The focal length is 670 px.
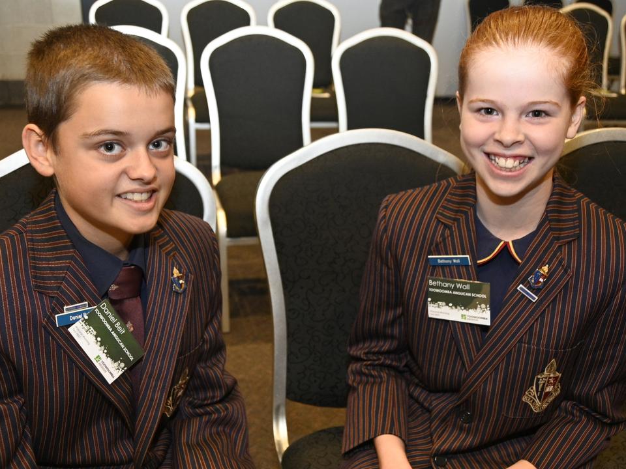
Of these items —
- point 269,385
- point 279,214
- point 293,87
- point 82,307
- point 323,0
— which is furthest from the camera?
point 323,0

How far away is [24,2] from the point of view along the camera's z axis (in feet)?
18.8

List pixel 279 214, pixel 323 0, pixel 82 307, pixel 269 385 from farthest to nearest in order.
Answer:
pixel 323 0 → pixel 269 385 → pixel 279 214 → pixel 82 307

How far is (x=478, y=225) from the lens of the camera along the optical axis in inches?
45.4

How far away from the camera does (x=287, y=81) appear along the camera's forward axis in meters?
2.72

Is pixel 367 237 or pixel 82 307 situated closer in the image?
pixel 82 307

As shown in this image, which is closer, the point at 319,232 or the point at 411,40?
the point at 319,232

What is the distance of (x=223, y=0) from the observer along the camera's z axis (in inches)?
154

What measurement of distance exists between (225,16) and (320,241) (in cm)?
294

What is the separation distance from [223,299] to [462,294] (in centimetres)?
144

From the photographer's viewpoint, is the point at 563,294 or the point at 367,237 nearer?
the point at 563,294

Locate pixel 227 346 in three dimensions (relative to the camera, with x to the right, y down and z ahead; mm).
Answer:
(-304, 402, 2411)

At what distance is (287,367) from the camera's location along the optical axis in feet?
4.40

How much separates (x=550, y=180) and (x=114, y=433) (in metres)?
0.82

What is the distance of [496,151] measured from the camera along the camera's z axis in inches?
41.5

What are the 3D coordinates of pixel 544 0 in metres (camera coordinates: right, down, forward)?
(1.51, -1.53, 4.36)

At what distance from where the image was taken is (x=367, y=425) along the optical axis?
1.14 meters

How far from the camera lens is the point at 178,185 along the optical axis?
4.25 feet

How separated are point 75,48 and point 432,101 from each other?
2.10 meters

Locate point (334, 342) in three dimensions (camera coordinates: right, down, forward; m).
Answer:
(0.04, 0.22, 1.34)

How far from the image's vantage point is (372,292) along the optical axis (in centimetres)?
119

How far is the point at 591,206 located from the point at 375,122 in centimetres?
175

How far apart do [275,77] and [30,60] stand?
1.77m
